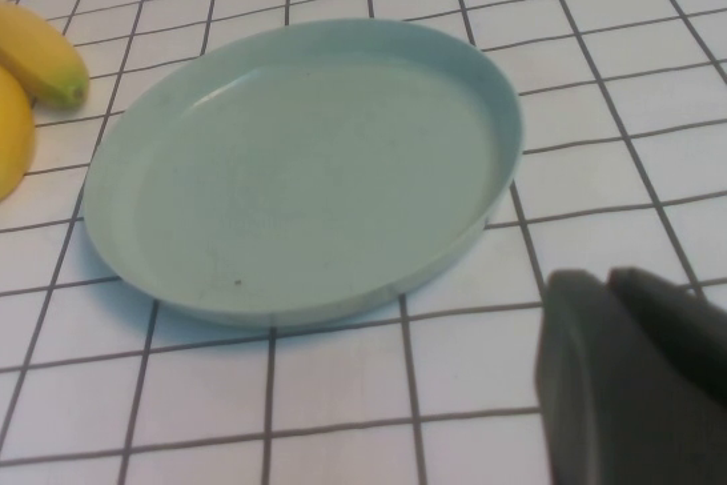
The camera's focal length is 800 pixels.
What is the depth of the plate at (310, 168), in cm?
32.2
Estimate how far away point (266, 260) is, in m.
0.31
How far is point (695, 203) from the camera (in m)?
0.29
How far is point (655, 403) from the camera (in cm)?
7.9
